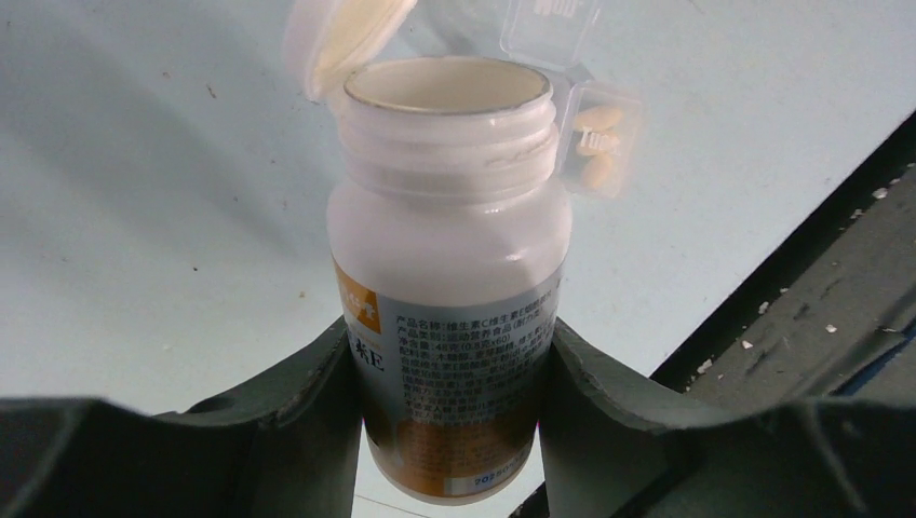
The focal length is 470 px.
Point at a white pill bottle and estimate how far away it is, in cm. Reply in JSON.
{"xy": [449, 216], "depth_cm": 7.6}
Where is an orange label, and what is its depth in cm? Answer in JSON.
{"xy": [361, 299], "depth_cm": 8.8}
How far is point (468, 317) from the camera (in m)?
0.08
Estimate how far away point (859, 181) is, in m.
0.20
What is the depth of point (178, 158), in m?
0.18
